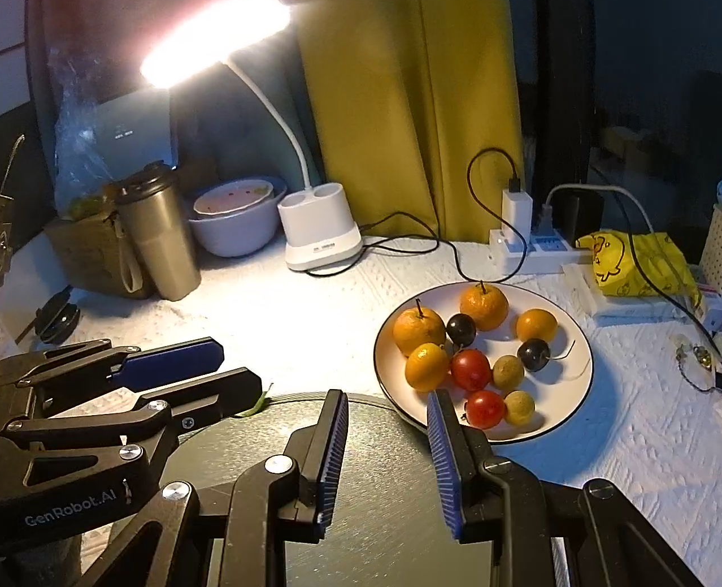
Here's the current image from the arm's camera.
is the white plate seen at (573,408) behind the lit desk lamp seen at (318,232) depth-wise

no

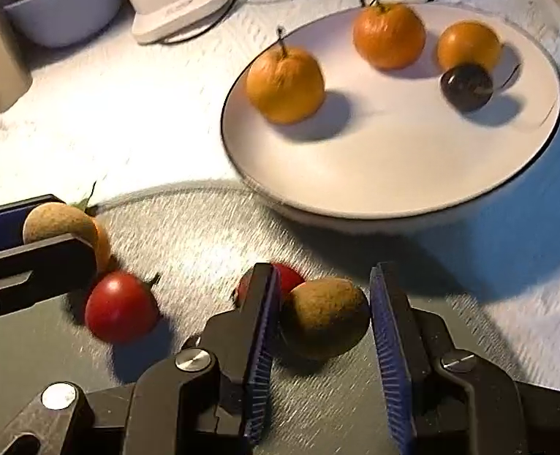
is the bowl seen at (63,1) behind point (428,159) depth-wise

yes

